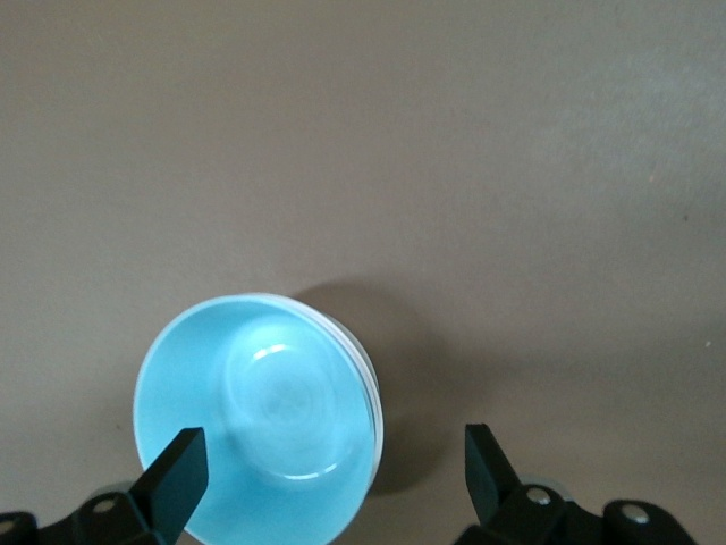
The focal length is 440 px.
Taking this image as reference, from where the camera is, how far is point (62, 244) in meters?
0.29

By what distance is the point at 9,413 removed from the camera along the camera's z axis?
30.2 centimetres

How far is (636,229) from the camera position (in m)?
0.20

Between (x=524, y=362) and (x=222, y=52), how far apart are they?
0.24 metres

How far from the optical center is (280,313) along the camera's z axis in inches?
8.96

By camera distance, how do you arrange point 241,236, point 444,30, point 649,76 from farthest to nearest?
point 241,236 > point 444,30 > point 649,76

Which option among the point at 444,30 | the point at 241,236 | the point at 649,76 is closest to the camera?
the point at 649,76

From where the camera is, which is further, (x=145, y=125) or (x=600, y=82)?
(x=145, y=125)

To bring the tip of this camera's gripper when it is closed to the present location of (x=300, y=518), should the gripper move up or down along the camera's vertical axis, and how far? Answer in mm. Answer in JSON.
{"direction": "down", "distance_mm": 59}

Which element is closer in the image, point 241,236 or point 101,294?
point 241,236

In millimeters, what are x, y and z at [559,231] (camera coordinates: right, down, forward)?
(94, -21, 211)

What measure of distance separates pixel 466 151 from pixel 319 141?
0.262 feet

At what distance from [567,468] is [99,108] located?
340mm

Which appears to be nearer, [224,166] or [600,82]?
[600,82]

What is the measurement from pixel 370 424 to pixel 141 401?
0.11m

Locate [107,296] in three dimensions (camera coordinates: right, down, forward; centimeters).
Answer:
(-16.5, 1.4, 27.8)

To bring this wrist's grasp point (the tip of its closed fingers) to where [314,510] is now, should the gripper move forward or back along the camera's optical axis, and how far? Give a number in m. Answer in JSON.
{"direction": "forward", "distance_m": 0.049}

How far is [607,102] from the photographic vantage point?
205 millimetres

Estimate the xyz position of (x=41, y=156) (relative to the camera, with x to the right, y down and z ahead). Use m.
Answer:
(-0.215, -0.078, 0.288)

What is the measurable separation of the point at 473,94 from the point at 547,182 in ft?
0.19

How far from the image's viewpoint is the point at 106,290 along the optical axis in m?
0.28

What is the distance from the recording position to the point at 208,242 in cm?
25.8

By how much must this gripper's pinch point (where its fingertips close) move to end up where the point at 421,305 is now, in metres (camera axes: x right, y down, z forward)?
(0.040, -0.043, 0.065)

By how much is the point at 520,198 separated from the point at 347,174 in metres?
0.09

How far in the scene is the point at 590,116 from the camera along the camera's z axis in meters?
0.21

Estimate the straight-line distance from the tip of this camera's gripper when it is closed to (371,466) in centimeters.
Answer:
4.8

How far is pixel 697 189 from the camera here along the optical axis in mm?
197
